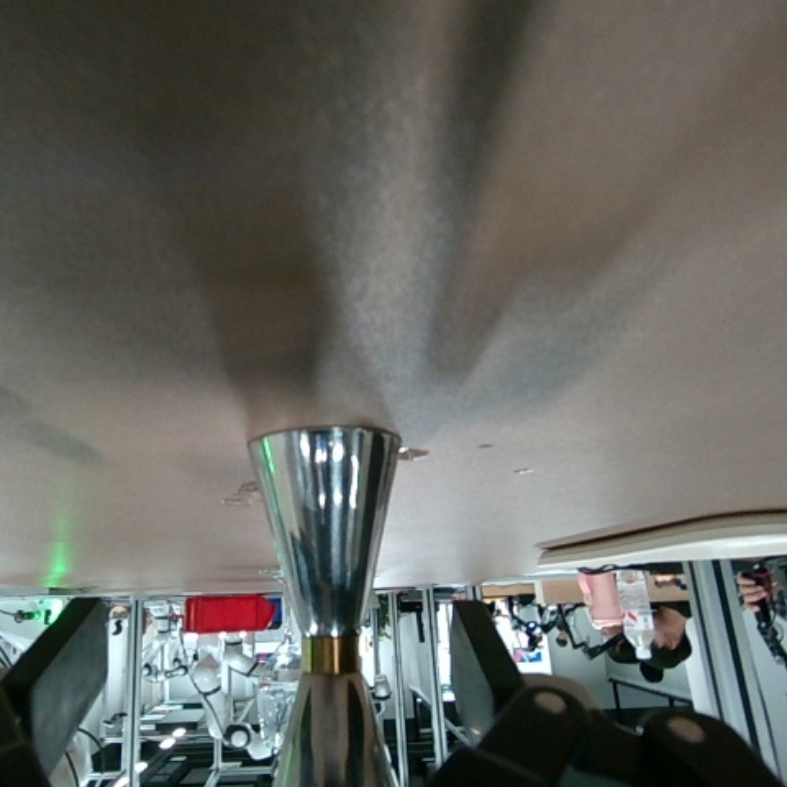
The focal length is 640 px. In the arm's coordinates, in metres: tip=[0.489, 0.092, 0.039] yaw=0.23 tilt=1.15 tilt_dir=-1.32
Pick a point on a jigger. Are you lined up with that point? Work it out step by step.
Jigger: pixel (325, 527)
Spot straight below the gripper: (269, 457)
Error right in the picture ~ 0.015 m
Error up in the picture ~ 0.019 m (measured parallel to the ground, though from here the point appears below the landing spot)
Picture right, in the arm's axes = (cos(yaw), sin(yaw)) = (cos(0.23), sin(0.23)) = (0.974, 0.228)
Picture up, in the arm's axes = (-sin(yaw), cos(yaw)) = (-0.228, 0.974)
Move = error right * picture right + error up * picture up = 0.015 * (0.974, 0.228) + 0.019 * (-0.228, 0.974) = (0.010, 0.022) m
Target = tip + move = (0.489, 0.092) + (0.010, 0.022) = (0.499, 0.114) m
Length of the move = sqrt(0.010**2 + 0.022**2) = 0.024 m
Lined up (within 0.02 m)? 0.024 >= 0.02, so no
